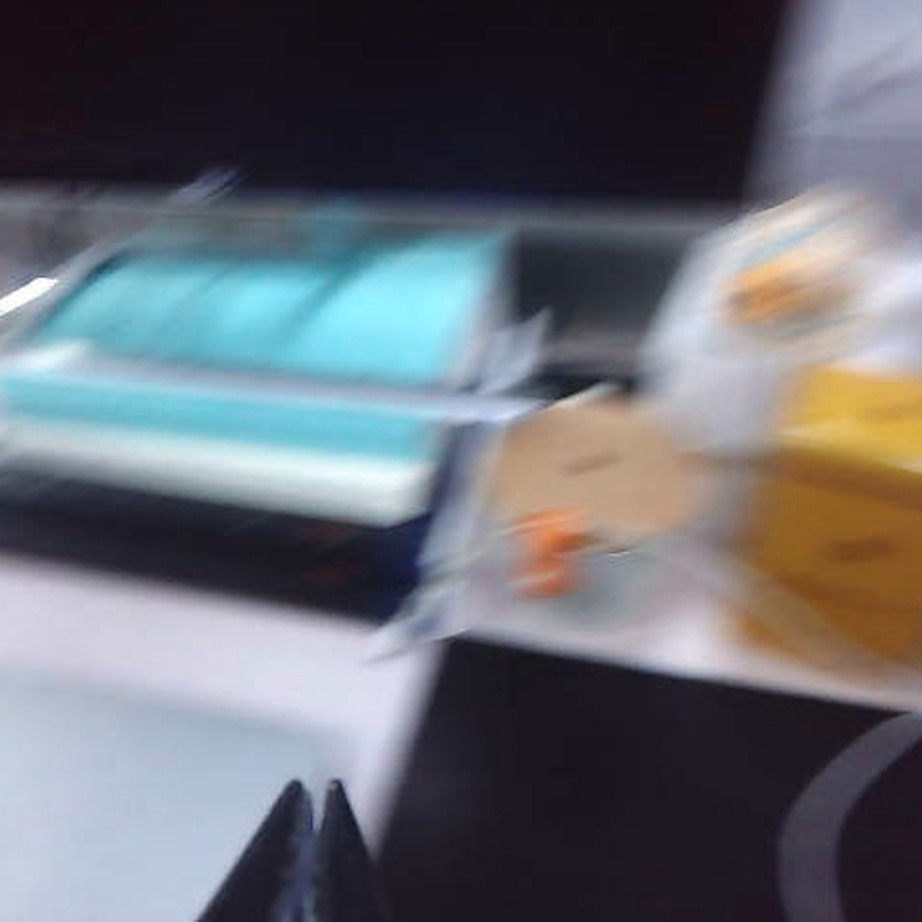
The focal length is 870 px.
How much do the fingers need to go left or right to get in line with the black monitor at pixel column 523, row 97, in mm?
51 mm right to line up with the black monitor at pixel column 523, row 97.
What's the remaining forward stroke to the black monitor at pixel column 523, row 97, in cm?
32.8 cm ahead.
